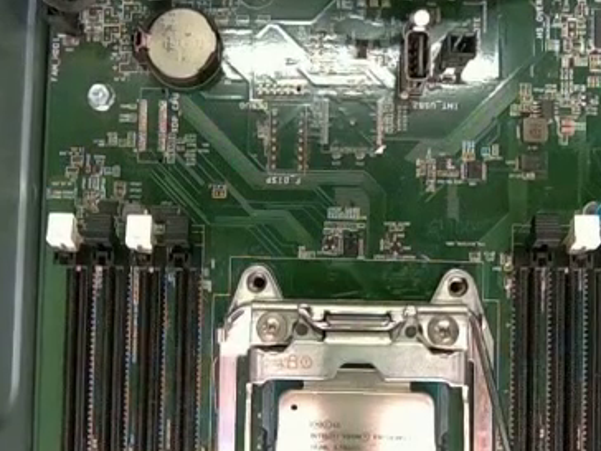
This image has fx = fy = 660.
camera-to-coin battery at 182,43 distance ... 18 cm.
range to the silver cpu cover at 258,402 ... 18 cm.
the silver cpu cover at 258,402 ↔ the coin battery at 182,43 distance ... 10 cm.
